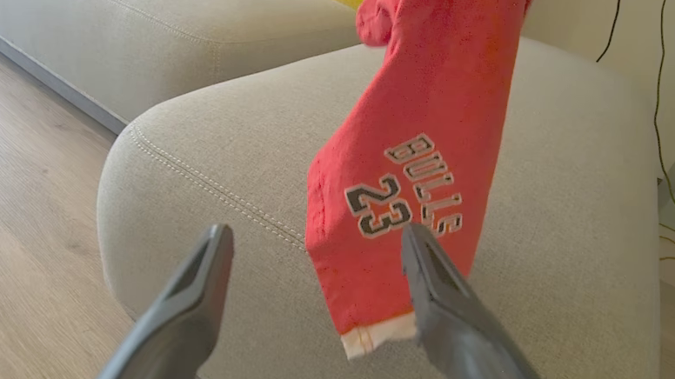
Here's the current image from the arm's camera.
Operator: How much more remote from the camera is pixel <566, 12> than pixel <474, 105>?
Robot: 1014 mm
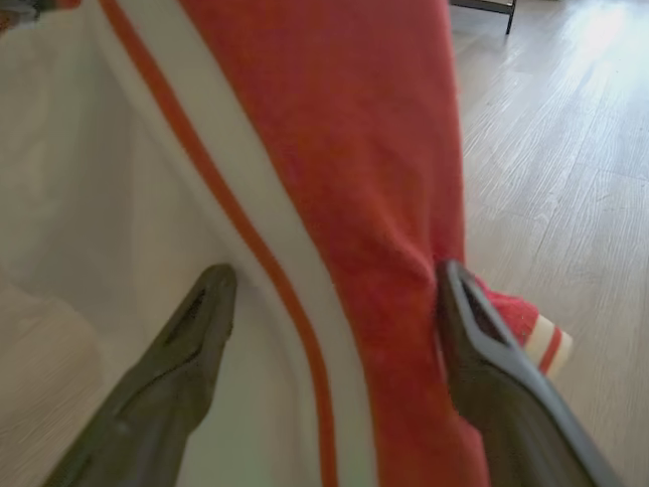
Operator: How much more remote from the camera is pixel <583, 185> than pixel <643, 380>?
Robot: 410 mm
